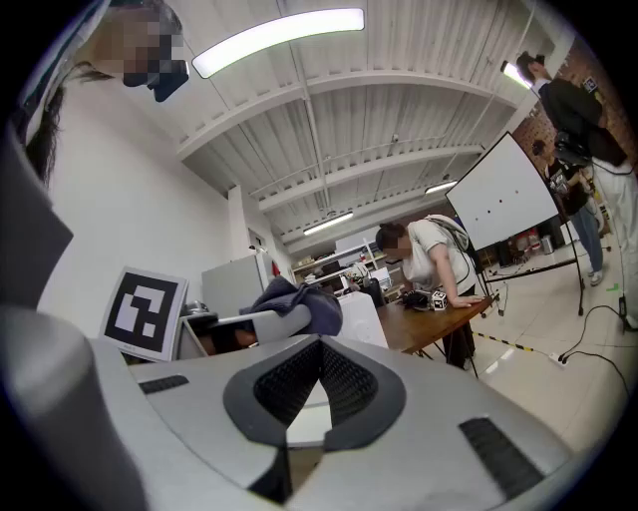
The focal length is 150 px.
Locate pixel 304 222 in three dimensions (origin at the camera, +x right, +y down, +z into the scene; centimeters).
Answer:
(-43.2, -90.5, 380.7)

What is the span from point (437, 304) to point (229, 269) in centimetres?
138.3

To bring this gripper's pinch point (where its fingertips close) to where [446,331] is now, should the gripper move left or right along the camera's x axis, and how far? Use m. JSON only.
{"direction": "right", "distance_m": 0.521}

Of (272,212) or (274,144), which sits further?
(272,212)

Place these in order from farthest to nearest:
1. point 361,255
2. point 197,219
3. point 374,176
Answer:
point 361,255, point 374,176, point 197,219

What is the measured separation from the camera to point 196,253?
3.692 feet

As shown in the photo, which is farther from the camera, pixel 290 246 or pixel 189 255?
pixel 290 246

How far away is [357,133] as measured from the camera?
1.76 meters

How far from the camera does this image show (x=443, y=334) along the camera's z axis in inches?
18.61

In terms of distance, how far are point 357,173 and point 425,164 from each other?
6.448 ft

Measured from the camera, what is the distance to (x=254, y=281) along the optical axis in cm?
100.1

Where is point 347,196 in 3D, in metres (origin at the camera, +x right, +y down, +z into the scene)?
(0.603, -1.403, 3.286)

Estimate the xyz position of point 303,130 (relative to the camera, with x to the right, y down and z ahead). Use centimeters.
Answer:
(-22.0, -157.8, 153.4)

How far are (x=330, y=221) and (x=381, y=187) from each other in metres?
1.56

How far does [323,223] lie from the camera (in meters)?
3.18

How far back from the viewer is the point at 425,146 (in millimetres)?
2219

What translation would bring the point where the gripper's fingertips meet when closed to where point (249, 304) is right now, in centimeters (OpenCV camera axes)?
(-49.1, 28.1, 85.5)

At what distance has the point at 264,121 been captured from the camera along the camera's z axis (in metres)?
1.26

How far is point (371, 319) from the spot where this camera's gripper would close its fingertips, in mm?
276

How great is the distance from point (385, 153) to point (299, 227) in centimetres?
265.2

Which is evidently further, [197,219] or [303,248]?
[303,248]

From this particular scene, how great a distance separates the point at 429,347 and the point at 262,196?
327.5 cm

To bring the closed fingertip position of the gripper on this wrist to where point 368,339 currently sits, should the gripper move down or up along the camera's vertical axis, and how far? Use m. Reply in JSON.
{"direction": "down", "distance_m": 0.142}

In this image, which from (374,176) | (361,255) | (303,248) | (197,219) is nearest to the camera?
(197,219)

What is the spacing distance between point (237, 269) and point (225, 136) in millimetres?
1535

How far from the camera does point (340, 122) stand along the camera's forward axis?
1.54 metres

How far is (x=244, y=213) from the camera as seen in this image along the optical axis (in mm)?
1860
